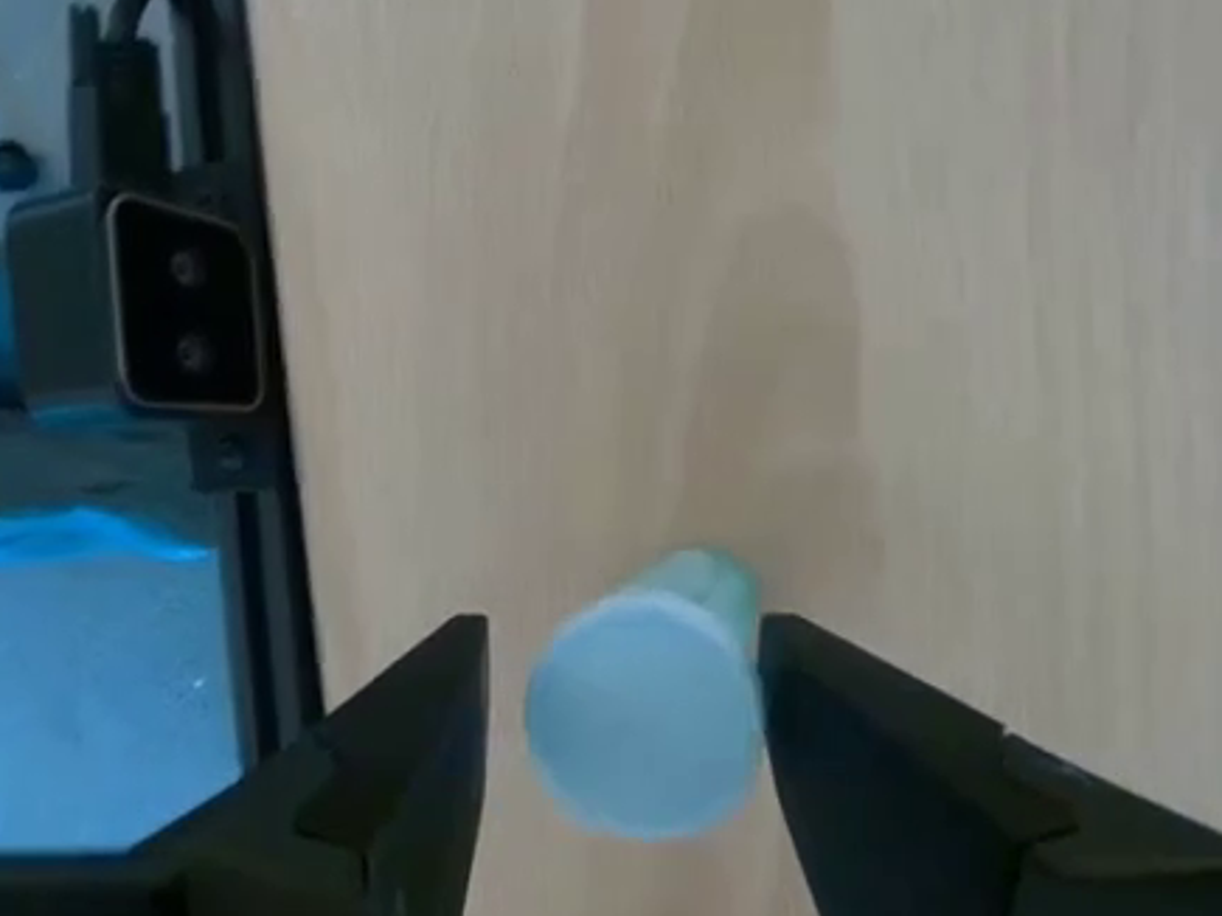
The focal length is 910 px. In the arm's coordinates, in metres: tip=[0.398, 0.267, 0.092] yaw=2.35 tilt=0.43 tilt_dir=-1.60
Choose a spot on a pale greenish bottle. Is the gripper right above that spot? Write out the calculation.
Pale greenish bottle: at (639, 717)
Where the gripper would land: (636, 643)
Offset right in the picture: about 0.006 m
Offset up in the picture: about -0.003 m
Picture right, in the arm's axes = (cos(yaw), sin(yaw)) = (cos(2.35), sin(2.35)) = (-0.703, 0.711)
Picture up, in the arm's axes = (-sin(yaw), cos(yaw)) = (-0.711, -0.703)
Move = offset right * picture right + offset up * picture up = 0.006 * (-0.703, 0.711) + (-0.003) * (-0.711, -0.703) = (-0.002, 0.006) m
Target = tip + move = (0.398, 0.267) + (-0.002, 0.006) = (0.396, 0.273) m
Distance to move = sqrt((-0.002)^2 + 0.006^2) = 0.006 m
Lined up (within 0.02 m)? 0.006 < 0.02, so yes
